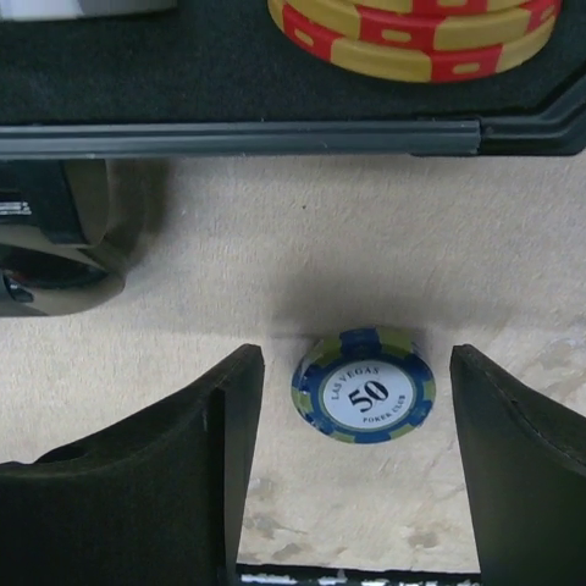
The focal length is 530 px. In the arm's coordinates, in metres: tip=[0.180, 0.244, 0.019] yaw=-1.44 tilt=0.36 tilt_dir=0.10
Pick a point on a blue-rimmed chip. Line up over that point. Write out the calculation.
Blue-rimmed chip: at (361, 381)
Spot straight below the gripper: (356, 347)
Offset right in the image ≈ 0.002 m
Offset up in the image ≈ -0.010 m
Image right, in the arm's axes = (cos(yaw), sin(yaw)) = (cos(-1.44), sin(-1.44)) = (0.130, -0.991)
Image up, in the arm's axes = (-sin(yaw), cos(yaw)) = (0.991, 0.130)
Move = offset right × image right + offset up × image up = 0.002 × (0.130, -0.991) + (-0.010) × (0.991, 0.130) = (-0.010, -0.003) m
New position = tip + move = (0.180, 0.244) + (-0.010, -0.003) = (0.170, 0.241) m
Distance to move = √((-0.010)² + (-0.003)²) = 0.010 m
Lined up before moving (within 0.02 m)? 0.010 < 0.02, so yes
